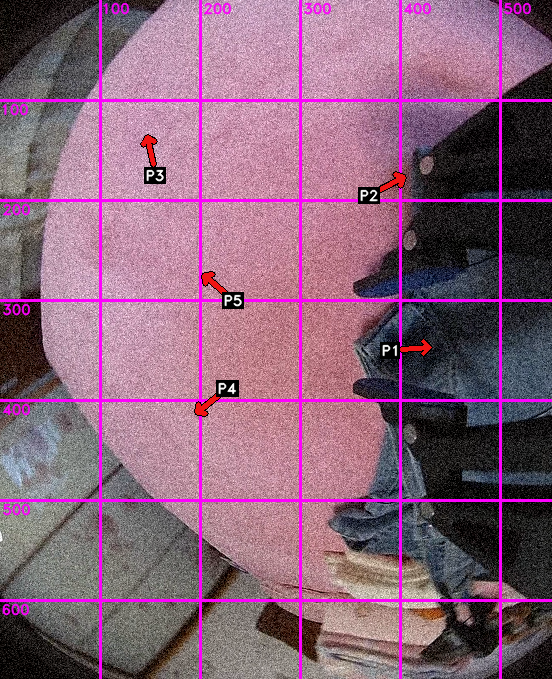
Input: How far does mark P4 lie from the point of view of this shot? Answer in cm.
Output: 30.2
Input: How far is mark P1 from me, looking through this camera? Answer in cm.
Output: 13.4
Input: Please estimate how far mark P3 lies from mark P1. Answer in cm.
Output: 27.0
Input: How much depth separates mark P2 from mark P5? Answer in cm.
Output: 8.5
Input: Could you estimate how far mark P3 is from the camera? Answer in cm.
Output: 14.6
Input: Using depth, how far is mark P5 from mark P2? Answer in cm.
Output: 15.7
